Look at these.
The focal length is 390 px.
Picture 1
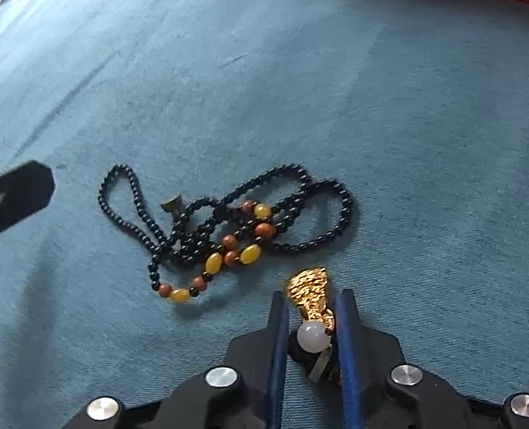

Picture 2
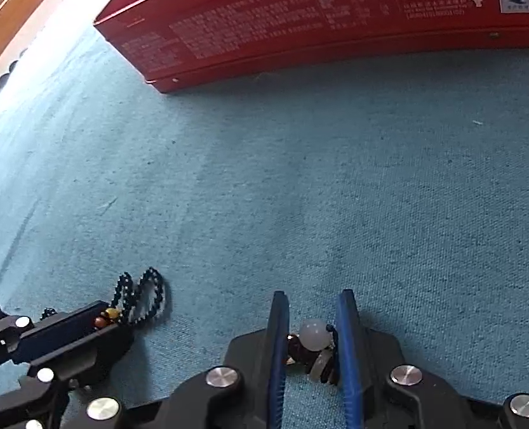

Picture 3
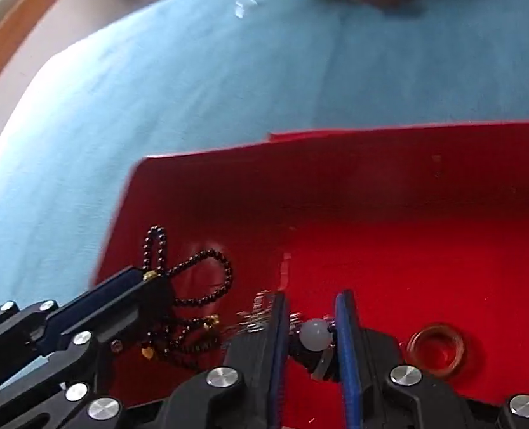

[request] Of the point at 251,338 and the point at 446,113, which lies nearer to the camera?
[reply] the point at 251,338
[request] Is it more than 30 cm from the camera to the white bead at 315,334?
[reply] no
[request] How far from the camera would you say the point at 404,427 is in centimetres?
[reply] 6.4 cm
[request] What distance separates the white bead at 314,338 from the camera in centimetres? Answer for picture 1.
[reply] 10.7 cm
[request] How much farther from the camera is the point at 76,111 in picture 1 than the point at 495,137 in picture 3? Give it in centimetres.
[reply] 9.0 cm
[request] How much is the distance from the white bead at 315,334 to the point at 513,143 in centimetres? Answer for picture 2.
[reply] 9.6 cm
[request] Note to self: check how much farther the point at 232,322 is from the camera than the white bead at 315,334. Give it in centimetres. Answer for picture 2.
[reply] 3.7 cm
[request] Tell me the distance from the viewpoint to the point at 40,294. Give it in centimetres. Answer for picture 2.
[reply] 22.7 cm
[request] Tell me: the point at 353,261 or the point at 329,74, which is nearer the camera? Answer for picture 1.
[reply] the point at 353,261
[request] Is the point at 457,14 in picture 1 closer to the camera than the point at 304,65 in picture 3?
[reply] yes
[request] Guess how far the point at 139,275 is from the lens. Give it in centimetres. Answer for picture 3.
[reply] 16.3 cm
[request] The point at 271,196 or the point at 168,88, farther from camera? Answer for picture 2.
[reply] the point at 168,88
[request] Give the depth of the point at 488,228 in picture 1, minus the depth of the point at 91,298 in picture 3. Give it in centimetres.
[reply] -3.3 cm
